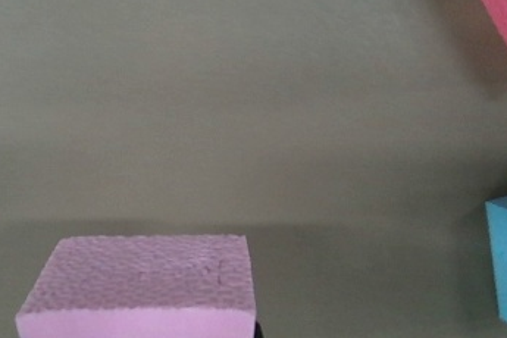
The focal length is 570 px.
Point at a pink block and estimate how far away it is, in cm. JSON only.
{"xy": [138, 306], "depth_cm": 13.1}
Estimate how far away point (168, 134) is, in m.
0.257
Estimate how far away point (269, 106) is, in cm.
25.4
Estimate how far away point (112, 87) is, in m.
0.253
